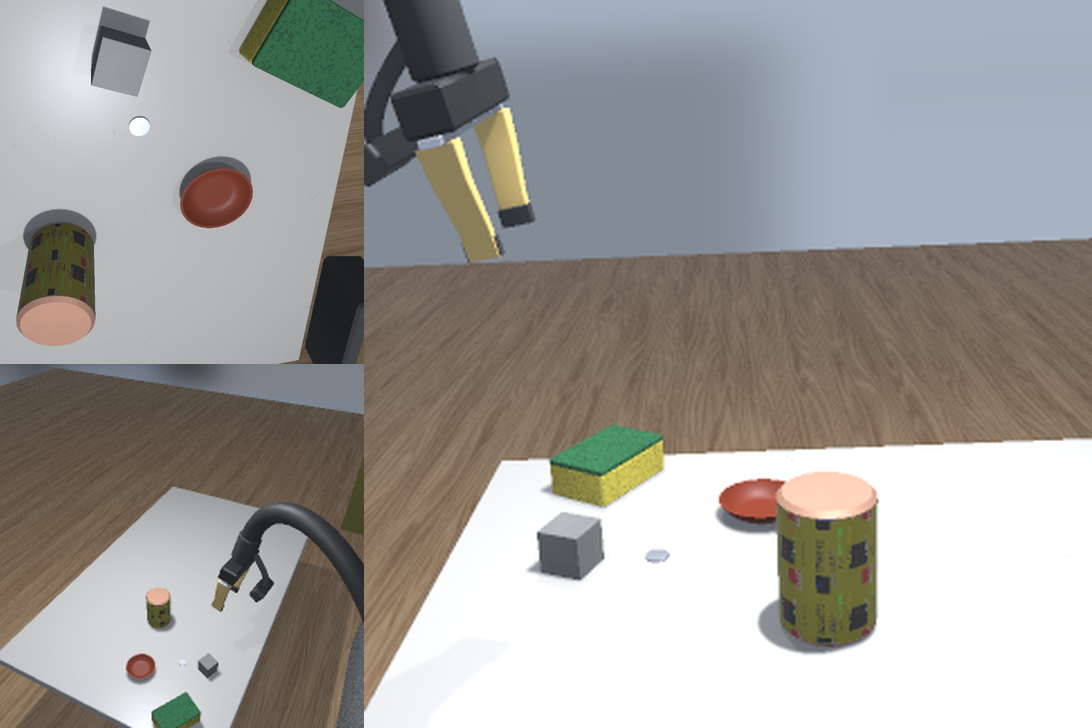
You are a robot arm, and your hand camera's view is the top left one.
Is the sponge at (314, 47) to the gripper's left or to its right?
right

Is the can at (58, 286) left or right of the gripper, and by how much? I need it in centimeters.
left by 8

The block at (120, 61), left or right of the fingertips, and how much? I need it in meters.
left by 0.02

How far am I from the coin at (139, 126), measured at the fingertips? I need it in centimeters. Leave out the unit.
30

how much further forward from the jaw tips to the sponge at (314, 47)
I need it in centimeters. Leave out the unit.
27

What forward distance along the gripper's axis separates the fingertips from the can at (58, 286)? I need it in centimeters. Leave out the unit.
22

